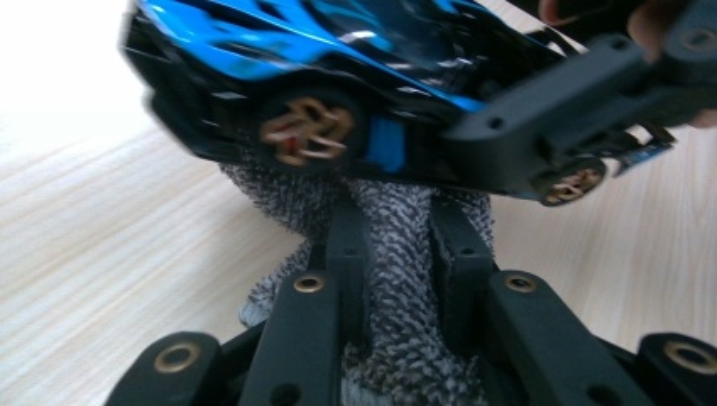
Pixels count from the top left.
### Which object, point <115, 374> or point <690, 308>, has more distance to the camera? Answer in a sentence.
Seen from the camera, of point <115, 374> and point <690, 308> the further one is point <690, 308>.

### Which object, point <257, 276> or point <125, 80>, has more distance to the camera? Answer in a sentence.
Seen from the camera, of point <257, 276> and point <125, 80> the further one is point <125, 80>.

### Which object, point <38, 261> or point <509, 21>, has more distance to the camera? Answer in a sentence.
Seen from the camera, of point <38, 261> and point <509, 21> the further one is point <509, 21>.

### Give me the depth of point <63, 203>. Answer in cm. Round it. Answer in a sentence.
The estimated depth of point <63, 203> from the camera is 16 cm.

